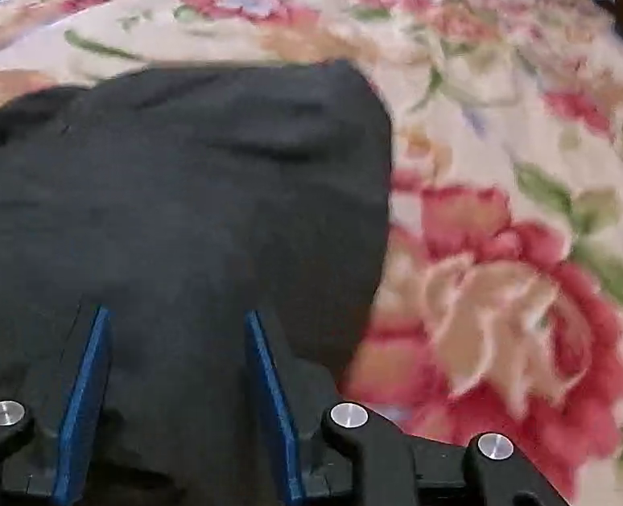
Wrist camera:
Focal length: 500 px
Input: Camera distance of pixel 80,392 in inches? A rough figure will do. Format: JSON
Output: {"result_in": 3}
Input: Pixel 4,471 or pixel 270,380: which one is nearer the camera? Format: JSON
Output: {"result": "pixel 4,471"}
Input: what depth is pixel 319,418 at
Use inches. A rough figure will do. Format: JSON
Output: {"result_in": 3}
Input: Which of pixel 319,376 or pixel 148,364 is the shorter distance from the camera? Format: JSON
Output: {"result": "pixel 319,376"}
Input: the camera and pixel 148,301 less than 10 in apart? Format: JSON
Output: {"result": true}
